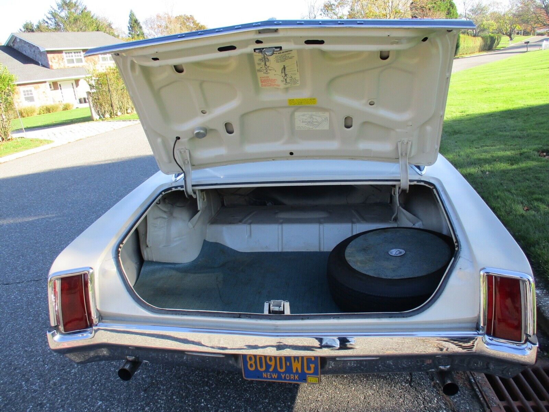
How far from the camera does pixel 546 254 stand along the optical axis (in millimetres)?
2758

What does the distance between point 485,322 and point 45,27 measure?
65.1m

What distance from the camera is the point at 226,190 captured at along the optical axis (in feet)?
10.4

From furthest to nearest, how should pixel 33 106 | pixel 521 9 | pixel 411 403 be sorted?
pixel 521 9 → pixel 33 106 → pixel 411 403

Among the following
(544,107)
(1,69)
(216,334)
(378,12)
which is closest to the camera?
(216,334)

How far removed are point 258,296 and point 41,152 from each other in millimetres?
10195

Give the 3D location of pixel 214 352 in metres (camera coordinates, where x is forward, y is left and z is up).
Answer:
(1.56, 0.25, -0.62)

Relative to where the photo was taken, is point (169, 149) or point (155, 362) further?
point (169, 149)

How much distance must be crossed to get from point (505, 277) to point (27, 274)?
12.6 ft

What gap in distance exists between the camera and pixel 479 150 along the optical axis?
18.0 ft

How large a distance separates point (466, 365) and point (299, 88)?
1.48m

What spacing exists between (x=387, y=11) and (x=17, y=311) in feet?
64.3

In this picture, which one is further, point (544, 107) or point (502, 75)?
point (502, 75)

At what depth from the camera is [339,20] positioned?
4.76ft

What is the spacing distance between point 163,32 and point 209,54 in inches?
1772

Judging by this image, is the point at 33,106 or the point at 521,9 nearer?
the point at 33,106

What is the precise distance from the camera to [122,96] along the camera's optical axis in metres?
17.5

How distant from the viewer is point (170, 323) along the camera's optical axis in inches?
63.6

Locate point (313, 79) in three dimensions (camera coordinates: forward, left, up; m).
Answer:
(1.90, -0.20, 0.65)

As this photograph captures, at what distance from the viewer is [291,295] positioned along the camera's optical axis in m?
2.24

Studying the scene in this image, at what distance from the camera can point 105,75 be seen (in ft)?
52.9

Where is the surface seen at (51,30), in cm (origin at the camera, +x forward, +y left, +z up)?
(5122, 3088, 2424)

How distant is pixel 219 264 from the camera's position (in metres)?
2.59
